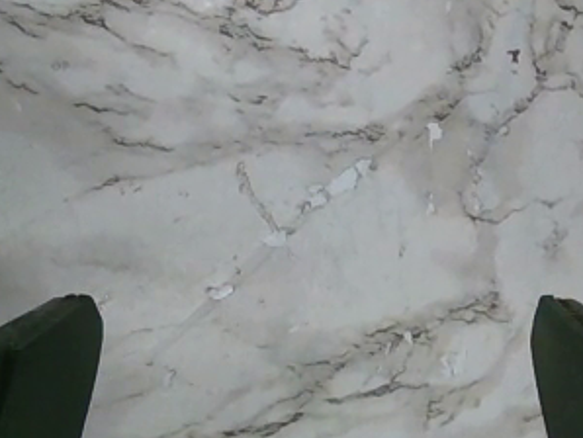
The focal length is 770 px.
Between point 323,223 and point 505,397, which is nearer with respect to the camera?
point 323,223

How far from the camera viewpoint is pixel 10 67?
0.195 m

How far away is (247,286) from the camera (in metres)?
0.244

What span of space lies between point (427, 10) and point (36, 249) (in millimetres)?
147

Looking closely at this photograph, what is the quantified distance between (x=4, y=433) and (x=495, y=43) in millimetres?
223

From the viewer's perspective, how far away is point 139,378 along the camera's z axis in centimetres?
23.1

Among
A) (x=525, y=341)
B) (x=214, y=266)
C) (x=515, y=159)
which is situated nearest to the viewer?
(x=214, y=266)

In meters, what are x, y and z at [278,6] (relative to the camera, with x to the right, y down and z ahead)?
(-0.004, -0.063, 0.229)

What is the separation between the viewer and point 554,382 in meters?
0.133

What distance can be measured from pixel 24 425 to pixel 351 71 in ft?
0.531

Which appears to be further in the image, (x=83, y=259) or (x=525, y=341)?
(x=525, y=341)

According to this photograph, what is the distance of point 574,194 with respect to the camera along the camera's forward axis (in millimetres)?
318

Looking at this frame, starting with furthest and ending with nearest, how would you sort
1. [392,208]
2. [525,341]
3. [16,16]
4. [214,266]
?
[525,341], [392,208], [214,266], [16,16]

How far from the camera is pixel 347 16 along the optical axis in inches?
9.52

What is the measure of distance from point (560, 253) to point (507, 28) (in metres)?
0.102

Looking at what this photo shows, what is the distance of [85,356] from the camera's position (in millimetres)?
145

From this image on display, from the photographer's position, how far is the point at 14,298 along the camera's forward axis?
0.680 feet

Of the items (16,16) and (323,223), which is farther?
(323,223)

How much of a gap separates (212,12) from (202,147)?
0.038 m

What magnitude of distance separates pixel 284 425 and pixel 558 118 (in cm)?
16.2

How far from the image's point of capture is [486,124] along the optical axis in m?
0.283

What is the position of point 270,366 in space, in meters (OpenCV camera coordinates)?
(-0.006, 0.049, 0.255)

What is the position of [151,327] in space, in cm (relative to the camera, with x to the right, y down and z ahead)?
(-4.1, 3.2, 22.9)
